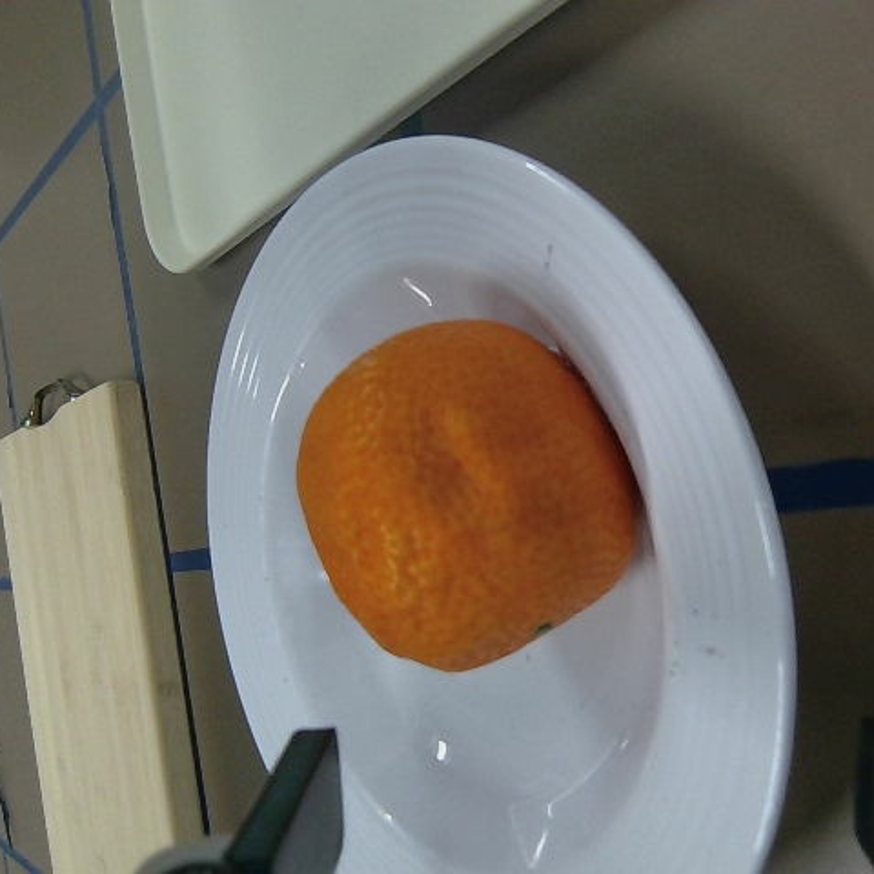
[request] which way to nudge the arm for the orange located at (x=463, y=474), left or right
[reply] Left.
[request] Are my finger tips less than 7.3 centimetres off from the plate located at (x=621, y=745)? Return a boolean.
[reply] True
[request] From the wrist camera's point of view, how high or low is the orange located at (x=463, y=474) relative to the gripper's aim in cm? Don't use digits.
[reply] Up by five centimetres.
